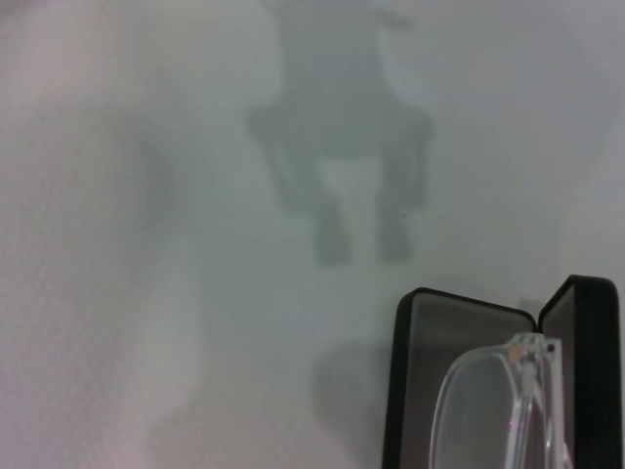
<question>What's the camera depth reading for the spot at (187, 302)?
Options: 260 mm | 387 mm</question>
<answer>260 mm</answer>
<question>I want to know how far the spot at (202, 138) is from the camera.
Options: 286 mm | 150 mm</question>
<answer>286 mm</answer>
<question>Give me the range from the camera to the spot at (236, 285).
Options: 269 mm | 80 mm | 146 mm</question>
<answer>269 mm</answer>
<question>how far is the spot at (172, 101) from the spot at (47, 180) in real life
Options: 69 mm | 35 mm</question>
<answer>69 mm</answer>
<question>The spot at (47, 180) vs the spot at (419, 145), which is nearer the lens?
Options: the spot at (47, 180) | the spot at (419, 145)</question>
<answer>the spot at (47, 180)</answer>
